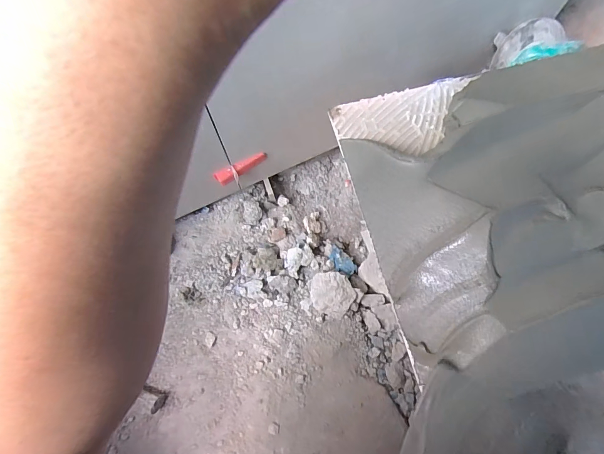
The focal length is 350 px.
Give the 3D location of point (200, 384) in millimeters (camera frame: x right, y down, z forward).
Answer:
(-155, 241, 533)

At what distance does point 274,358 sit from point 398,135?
38.1cm

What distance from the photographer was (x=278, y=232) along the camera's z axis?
61.2 centimetres

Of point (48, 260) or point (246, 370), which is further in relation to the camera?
point (246, 370)

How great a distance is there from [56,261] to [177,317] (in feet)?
1.75

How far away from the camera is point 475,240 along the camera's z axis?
1.064 feet

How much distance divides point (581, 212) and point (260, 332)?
1.461 ft

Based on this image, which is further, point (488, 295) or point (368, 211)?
point (368, 211)

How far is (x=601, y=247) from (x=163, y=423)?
23.46 inches

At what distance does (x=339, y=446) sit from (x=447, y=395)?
0.926 feet

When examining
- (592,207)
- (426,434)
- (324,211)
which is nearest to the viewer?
(426,434)

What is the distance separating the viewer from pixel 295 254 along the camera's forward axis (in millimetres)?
582

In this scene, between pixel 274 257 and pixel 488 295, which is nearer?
pixel 488 295

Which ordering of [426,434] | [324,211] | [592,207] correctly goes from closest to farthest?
[426,434], [592,207], [324,211]

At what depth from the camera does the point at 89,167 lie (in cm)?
5.9

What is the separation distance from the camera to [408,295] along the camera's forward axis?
0.35 meters

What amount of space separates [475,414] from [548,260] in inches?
6.27

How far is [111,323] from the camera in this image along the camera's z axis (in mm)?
103

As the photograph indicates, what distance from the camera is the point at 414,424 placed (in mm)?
299

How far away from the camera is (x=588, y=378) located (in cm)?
55.9

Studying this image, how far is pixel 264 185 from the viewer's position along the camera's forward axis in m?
0.64

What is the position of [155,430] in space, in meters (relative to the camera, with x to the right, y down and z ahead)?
(-0.218, 0.302, 0.518)

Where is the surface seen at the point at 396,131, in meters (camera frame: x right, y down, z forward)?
(0.114, -0.114, 0.421)
